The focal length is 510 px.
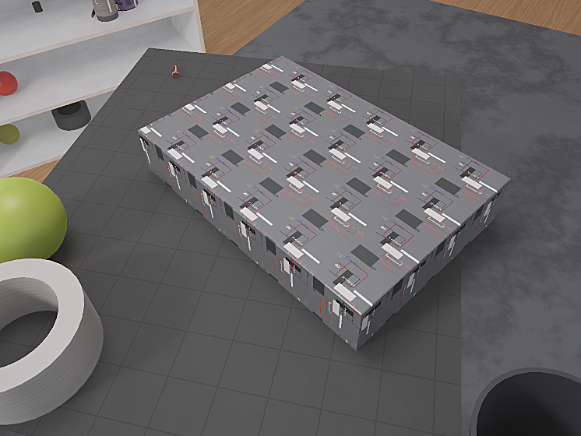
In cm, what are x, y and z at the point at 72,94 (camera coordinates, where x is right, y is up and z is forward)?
(-63.2, 35.8, 145.9)

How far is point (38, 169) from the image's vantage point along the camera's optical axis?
1.514m

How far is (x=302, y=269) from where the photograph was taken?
384mm

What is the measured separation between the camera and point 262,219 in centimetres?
41.4

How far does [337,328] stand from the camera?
1.290 ft

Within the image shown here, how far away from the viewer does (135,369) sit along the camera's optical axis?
0.385m

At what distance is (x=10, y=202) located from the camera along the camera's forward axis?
40.6 centimetres

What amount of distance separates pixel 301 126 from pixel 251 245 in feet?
0.444

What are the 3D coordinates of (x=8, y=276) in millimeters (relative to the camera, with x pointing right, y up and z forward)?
(-217, -45, 387)

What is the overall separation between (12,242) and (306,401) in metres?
0.263

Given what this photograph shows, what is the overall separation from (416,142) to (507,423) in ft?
0.826

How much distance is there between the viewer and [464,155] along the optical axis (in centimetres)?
46.0

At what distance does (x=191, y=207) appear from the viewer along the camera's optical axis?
0.498 m

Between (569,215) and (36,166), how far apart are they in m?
1.473

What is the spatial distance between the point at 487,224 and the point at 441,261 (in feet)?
0.248

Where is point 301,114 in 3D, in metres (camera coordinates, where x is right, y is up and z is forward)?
(0.011, 0.104, 0.508)

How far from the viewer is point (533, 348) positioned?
39.0 cm

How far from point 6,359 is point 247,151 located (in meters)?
0.262
